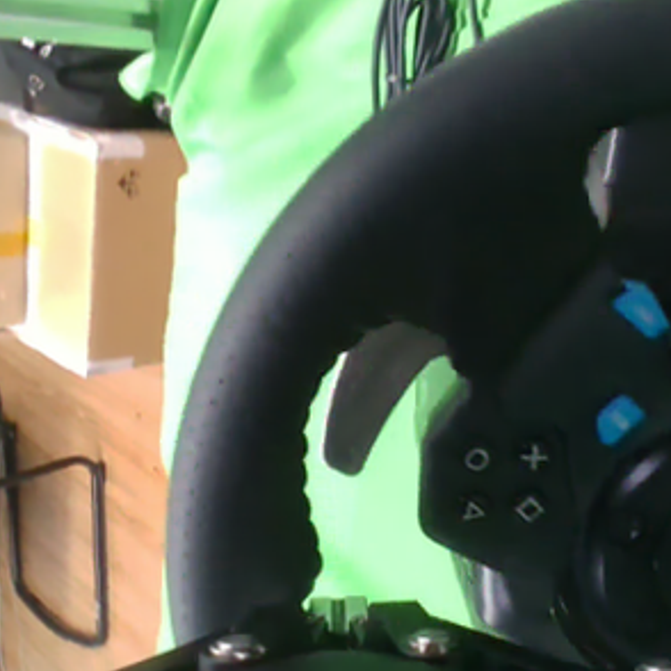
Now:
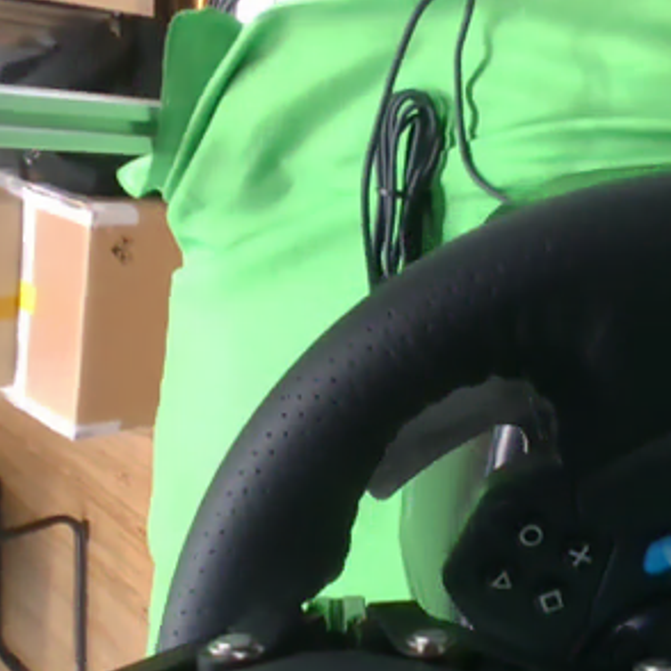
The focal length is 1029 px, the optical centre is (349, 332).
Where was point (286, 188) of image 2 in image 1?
[293, 81]
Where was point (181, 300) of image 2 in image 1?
[188, 209]
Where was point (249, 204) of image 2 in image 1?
[255, 100]
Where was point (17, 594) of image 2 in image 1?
[36, 534]
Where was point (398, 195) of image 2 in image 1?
[407, 82]
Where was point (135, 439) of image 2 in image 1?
[148, 377]
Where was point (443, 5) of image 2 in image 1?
out of view
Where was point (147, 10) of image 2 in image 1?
out of view
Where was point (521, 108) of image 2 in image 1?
out of view
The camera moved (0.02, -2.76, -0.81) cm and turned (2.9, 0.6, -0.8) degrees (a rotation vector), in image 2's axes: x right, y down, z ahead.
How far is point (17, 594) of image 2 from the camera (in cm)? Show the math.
In image 1: (36, 534)
Lens distortion: small
Without the rotation = (36, 534) rotated by (-2.9, -0.6, 0.8) degrees = (17, 585)
Shift in y = 585 - 594 = -9 px, too small to triangulate
Depth by eye ≈ 311.1 cm
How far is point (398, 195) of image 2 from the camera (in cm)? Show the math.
In image 1: (407, 82)
Lens distortion: small
Without the rotation = (407, 82) rotated by (-2.9, -0.6, 0.8) degrees = (399, 137)
Shift in y = 137 - 195 = -58 px
Pixels from centre = 137 - 332 = -195 px
Depth = (focal length · move down - pixels from centre · move ahead) / shift = (1029 · (-2.76) - (-195) · (-0.81)) / (-58) = (-2840.04 - 157.95) / (-58) = -2997.99 / (-58) = 51.7 cm
